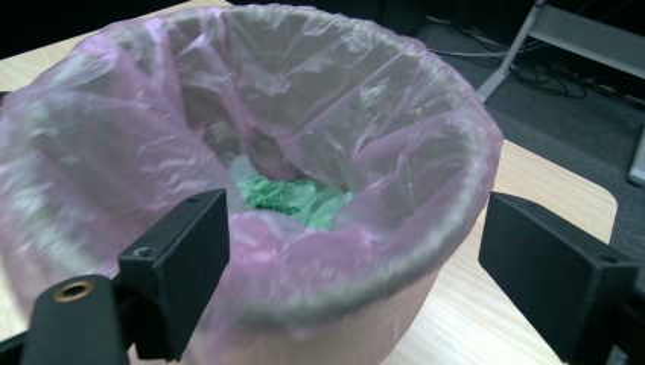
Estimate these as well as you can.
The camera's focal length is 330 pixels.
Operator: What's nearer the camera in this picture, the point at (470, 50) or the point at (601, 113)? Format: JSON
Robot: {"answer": "point at (601, 113)"}
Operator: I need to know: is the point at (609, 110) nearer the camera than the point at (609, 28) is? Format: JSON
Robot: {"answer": false}
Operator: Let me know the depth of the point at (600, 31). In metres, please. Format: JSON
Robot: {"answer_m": 1.54}
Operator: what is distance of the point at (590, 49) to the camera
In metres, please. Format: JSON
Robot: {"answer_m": 1.60}
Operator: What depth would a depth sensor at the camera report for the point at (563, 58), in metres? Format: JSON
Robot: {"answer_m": 1.95}
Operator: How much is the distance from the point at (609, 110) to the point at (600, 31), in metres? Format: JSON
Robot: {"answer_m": 0.48}
